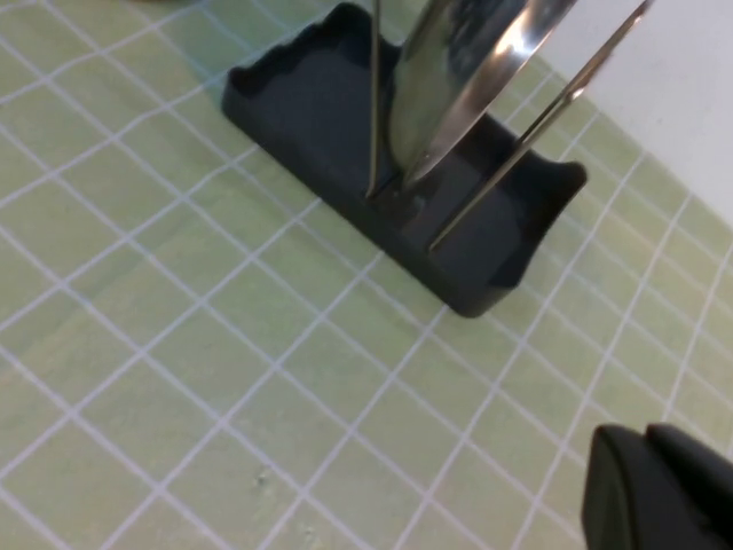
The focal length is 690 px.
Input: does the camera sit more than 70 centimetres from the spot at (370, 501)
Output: No
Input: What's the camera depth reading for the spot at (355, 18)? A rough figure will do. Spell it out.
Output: Forty-eight centimetres
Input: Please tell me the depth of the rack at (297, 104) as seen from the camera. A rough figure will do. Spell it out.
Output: Forty-four centimetres
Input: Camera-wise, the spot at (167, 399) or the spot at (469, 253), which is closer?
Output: The spot at (167, 399)
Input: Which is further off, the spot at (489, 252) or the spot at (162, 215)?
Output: The spot at (489, 252)
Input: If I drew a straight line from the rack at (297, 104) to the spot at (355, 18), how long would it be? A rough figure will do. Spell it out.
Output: Nine centimetres
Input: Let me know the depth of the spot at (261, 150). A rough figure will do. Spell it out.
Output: Forty-one centimetres
